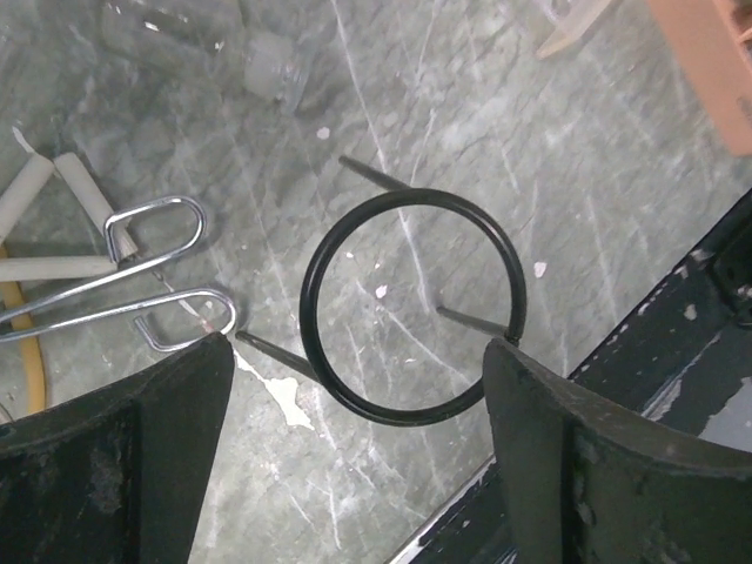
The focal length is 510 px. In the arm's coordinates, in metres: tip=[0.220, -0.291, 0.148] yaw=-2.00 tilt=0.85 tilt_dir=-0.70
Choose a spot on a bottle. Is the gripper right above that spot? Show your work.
Bottle: at (186, 35)
Spot straight below the gripper: (295, 296)
Offset right in the image ≈ -0.054 m
Offset up in the image ≈ 0.133 m
Image right, in the arm's axes = (cos(yaw), sin(yaw)) = (cos(-2.00), sin(-2.00)) = (-0.416, -0.909)
Image up, in the arm's axes = (-sin(yaw), cos(yaw)) = (0.909, -0.416)
Move = offset right · image right + offset up · image up = -0.054 · (-0.416, -0.909) + 0.133 · (0.909, -0.416) = (0.143, -0.006) m
Goal = tip + move = (0.220, -0.291) + (0.143, -0.006) = (0.363, -0.297) m
Length of the move = √(0.143² + (-0.006)²) = 0.143 m
Lined up (within 0.02 m)? 0.143 ≥ 0.02, so no
